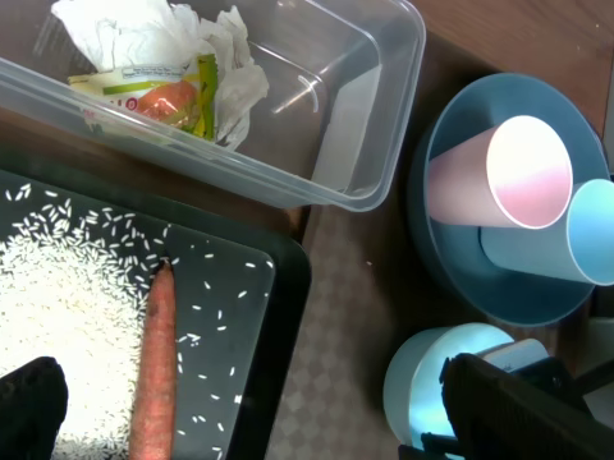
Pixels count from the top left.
Relative to the gripper, how far over to the left or right is the blue plate seen at column 525, row 299?
Right by 228mm
Please report the distance between the lens and the blue plate seen at column 525, row 299.
Approx. 343mm
